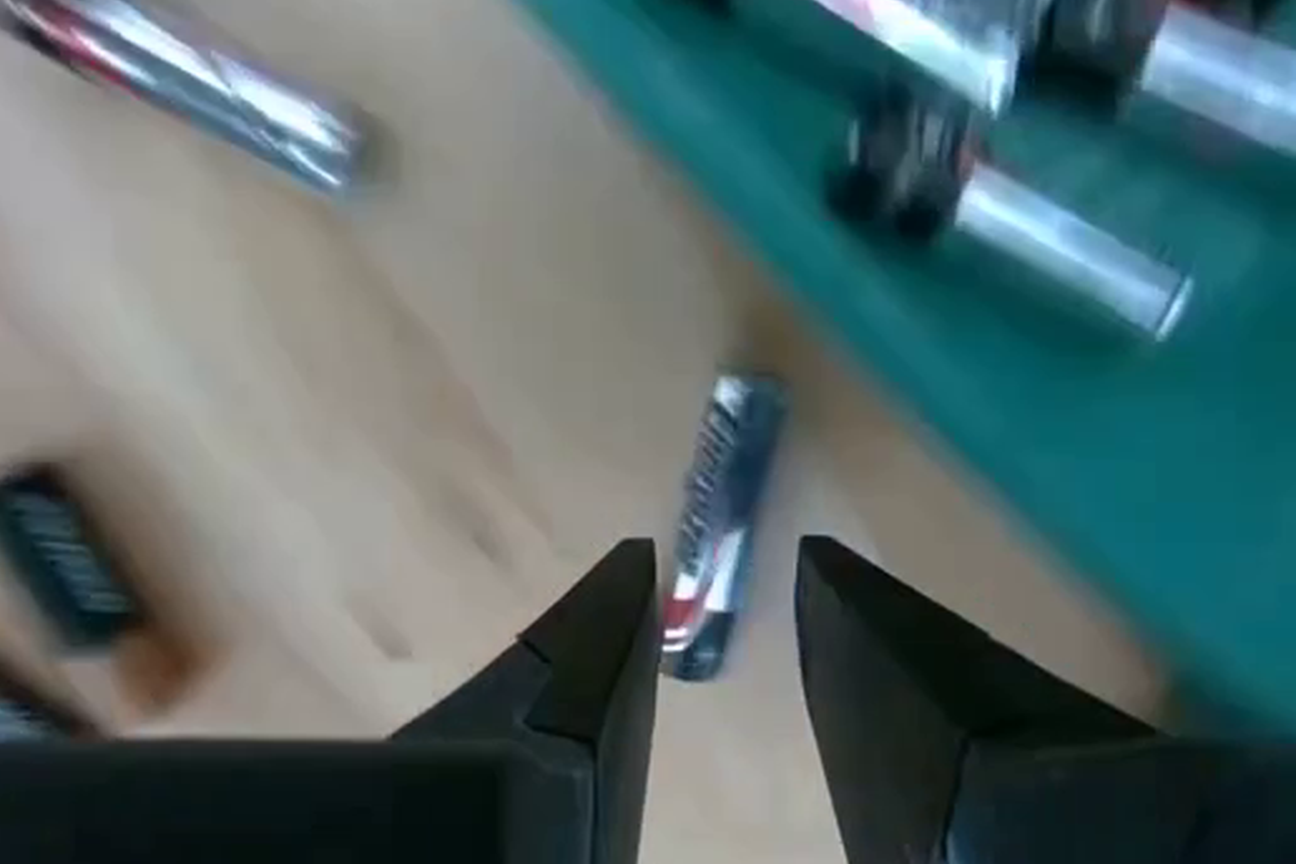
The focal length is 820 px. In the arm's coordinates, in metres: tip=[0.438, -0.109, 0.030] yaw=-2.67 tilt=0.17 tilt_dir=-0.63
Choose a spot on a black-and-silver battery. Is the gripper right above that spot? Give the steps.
Black-and-silver battery: pixel (111, 38)
Where the gripper would land: (721, 528)
Error right in the image ≈ -0.091 m
Error up in the image ≈ 0.075 m
Image right, in the arm's axes = (cos(yaw), sin(yaw)) = (cos(-2.67), sin(-2.67)) = (-0.891, -0.454)
Image up, in the arm's axes = (-sin(yaw), cos(yaw)) = (0.454, -0.891)
Move = error right × image right + error up × image up = -0.091 × (-0.891, -0.454) + 0.075 × (0.454, -0.891) = (0.115, -0.026) m
Target = tip + move = (0.438, -0.109) + (0.115, -0.026) = (0.553, -0.135) m
Length of the move = √(0.115² + (-0.026)²) = 0.118 m
Lined up (within 0.02 m)? 0.118 ≥ 0.02, so no
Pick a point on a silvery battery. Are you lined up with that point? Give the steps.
Silvery battery: pixel (724, 483)
Where the gripper would land: (721, 528)
Error right in the image ≈ 0.000 m
Error up in the image ≈ 0.008 m
Image right, in the arm's axes = (cos(yaw), sin(yaw)) = (cos(-2.67), sin(-2.67)) = (-0.891, -0.454)
Image up, in the arm's axes = (-sin(yaw), cos(yaw)) = (0.454, -0.891)
Move = error right × image right + error up × image up = 0.000 × (-0.891, -0.454) + 0.008 × (0.454, -0.891) = (0.004, -0.007) m
Target = tip + move = (0.438, -0.109) + (0.004, -0.007) = (0.442, -0.116) m
Length of the move = √(0.004² + (-0.007)²) = 0.008 m
Lined up (within 0.02 m)? 0.008 < 0.02, so yes
